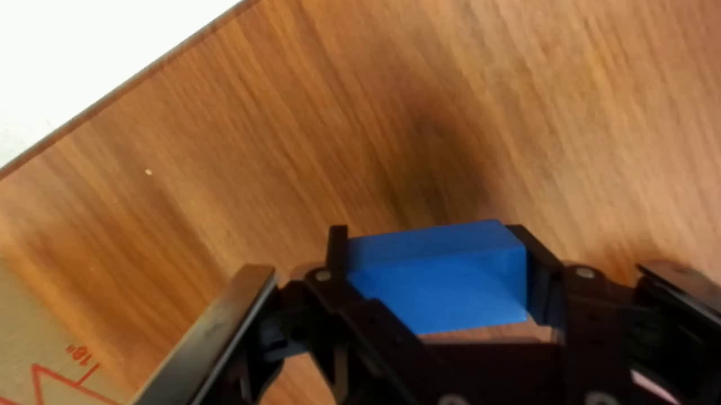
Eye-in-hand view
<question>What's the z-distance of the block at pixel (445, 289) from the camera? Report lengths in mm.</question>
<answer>About 140 mm.</answer>
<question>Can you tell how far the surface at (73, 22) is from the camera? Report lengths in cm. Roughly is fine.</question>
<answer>About 17 cm.</answer>
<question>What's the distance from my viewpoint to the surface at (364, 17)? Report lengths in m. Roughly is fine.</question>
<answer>About 0.16 m.</answer>
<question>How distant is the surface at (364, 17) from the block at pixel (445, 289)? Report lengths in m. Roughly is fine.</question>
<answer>About 0.11 m.</answer>
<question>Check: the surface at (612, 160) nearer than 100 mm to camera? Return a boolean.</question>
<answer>False</answer>
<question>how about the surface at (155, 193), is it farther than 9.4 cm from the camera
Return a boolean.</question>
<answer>True</answer>
